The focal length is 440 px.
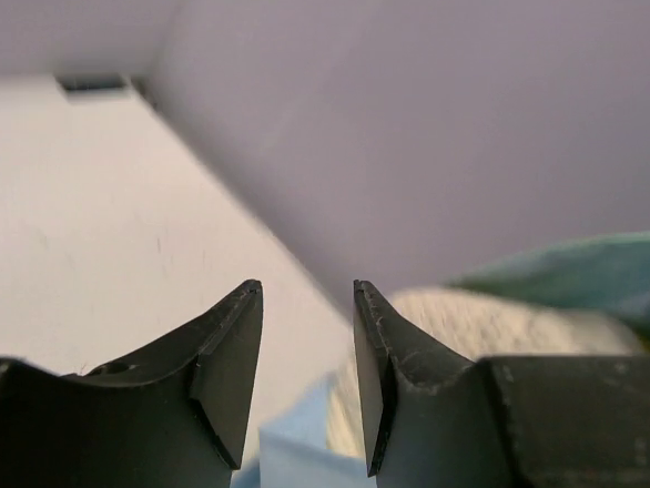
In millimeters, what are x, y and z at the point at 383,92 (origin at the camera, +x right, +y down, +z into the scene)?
(79, -204, 585)

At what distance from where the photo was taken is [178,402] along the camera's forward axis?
0.065 meters

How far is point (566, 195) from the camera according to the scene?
0.526m

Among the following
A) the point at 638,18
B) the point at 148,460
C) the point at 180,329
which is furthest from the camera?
the point at 638,18

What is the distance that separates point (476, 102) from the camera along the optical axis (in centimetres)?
53.9

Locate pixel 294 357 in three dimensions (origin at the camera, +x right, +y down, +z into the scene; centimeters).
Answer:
(-4.0, 15.0, 57.5)

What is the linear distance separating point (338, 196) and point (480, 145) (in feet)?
0.714

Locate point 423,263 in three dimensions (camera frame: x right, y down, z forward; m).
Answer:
(0.145, 0.029, 0.646)

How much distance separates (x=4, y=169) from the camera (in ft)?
1.612

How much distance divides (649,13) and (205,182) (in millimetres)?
589

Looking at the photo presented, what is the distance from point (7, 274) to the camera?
0.422m

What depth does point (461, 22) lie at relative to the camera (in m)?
0.515

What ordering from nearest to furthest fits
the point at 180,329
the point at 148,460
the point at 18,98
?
the point at 148,460, the point at 180,329, the point at 18,98

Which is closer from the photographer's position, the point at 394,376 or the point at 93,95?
the point at 394,376

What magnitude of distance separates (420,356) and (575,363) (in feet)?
0.161

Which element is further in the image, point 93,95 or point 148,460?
point 93,95

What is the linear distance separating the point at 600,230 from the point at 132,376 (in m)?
0.583

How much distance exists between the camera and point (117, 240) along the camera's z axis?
1.712 ft

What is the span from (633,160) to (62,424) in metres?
0.583

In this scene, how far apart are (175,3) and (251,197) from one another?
319 millimetres

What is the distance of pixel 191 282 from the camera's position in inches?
21.67

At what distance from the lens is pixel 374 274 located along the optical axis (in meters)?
0.687
